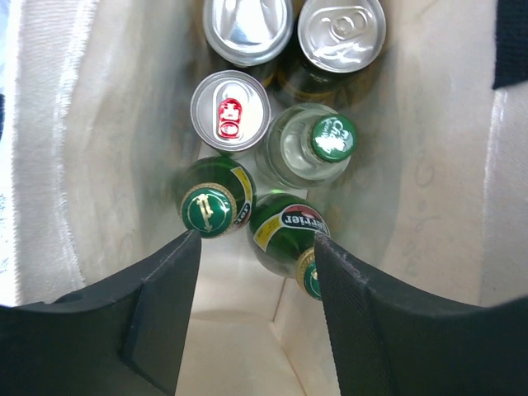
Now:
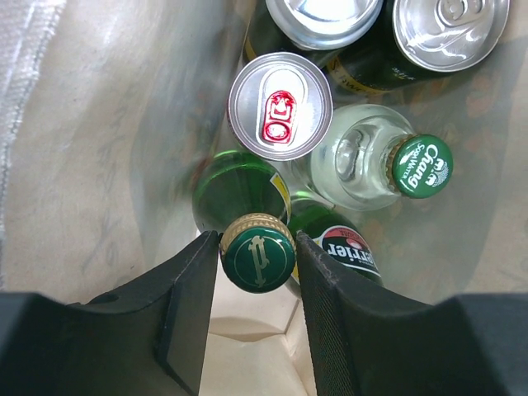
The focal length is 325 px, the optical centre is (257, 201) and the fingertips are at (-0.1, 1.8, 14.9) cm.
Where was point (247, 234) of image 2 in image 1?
[195, 193]
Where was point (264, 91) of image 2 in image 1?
[217, 100]
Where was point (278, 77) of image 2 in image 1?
[226, 89]
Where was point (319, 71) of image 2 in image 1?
[256, 81]
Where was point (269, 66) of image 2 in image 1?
[218, 82]
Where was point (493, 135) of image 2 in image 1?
[392, 115]
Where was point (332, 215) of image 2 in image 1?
[298, 201]
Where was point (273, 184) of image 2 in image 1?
[233, 173]
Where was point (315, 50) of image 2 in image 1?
[251, 67]
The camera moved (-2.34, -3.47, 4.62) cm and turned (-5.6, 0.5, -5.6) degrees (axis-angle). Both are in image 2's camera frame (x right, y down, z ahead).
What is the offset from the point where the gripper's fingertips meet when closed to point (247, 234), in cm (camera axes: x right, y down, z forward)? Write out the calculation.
Match in image 1: (195, 193)
Lens distortion: small
Corrected for the turn = (195, 193) rotated by (5.6, -0.5, 5.6) degrees = (194, 155)
Shift in y = 155 - 234 = -79 px
Pixels from centre = 155 - 201 = -46 px
Depth = (focal length * move down - pixels from centre * move ahead) / shift = (325 * (-3.47) - (-46) * 4.62) / (-79) = (-1127.75 - (-212.52)) / (-79) = -915.23 / (-79) = 11.6 cm
Right of the camera = (x - centre x) * depth / focal length = (247 - 257) * 11.6 / 325 = -0.4 cm
Down from the camera = (y - centre y) * depth / focal length = (234 - 201) * 11.6 / 325 = 1.2 cm
Offset = (right, down, depth) - fingertips = (-0.4, 1.2, 11.6) - (-0.1, 1.8, 14.9) = (-0.3, -0.6, -3.3) cm
Would the fingertips close on that exact spot? no
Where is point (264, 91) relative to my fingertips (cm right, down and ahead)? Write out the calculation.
Match in image 1: (217, 100)
Lens distortion: small
Corrected for the turn = (217, 100) rotated by (5.6, -0.5, 5.6) degrees = (225, 60)
Shift in x = 225 - 264 = -39 px
Pixels from centre = 225 - 257 = -32 px
Depth = (focal length * move right - pixels from centre * move ahead) / shift = (325 * (-2.34) - (-32) * 4.62) / (-39) = (-760.5 - (-147.84)) / (-39) = -612.66 / (-39) = 15.7 cm
Right of the camera = (x - centre x) * depth / focal length = (264 - 257) * 15.7 / 325 = 0.3 cm
Down from the camera = (y - centre y) * depth / focal length = (91 - 201) * 15.7 / 325 = -5.3 cm
Offset = (right, down, depth) - fingertips = (0.3, -5.3, 15.7) - (-0.1, 1.8, 14.9) = (0.4, -7.1, 0.8) cm
Would the fingertips close on that exact spot? no
